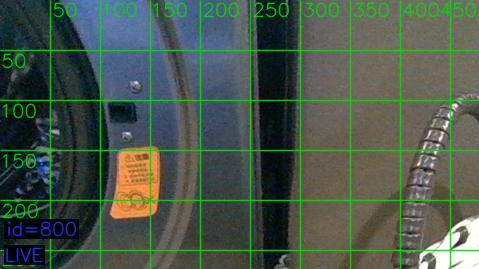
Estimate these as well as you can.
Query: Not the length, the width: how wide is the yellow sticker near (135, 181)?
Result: Maybe 3.3 cm.
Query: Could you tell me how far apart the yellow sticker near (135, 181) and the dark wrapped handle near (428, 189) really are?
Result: It's about 21.5 cm.
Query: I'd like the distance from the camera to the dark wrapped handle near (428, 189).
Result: The depth is 19.9 cm.
